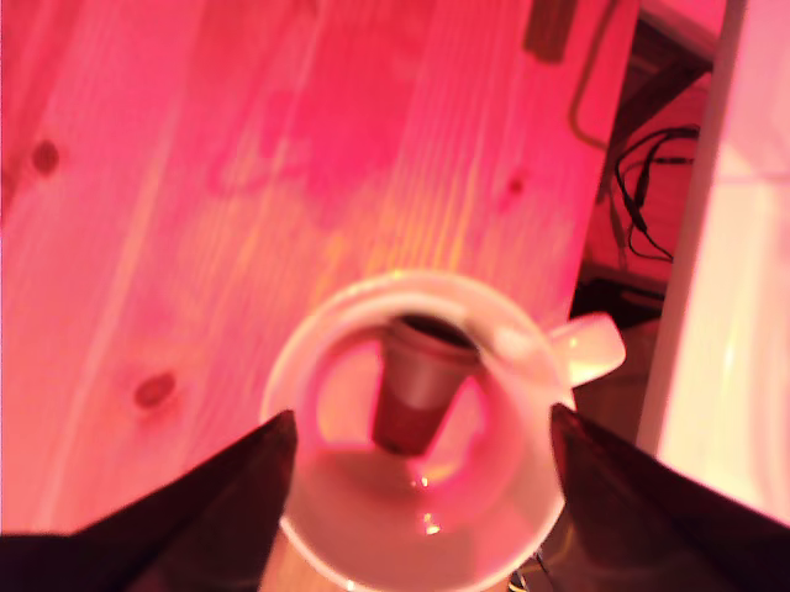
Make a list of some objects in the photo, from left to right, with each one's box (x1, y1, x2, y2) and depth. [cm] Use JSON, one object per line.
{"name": "small dark cup", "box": [373, 314, 480, 456], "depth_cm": 19.3}
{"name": "black cable", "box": [615, 126, 699, 263], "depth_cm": 114.9}

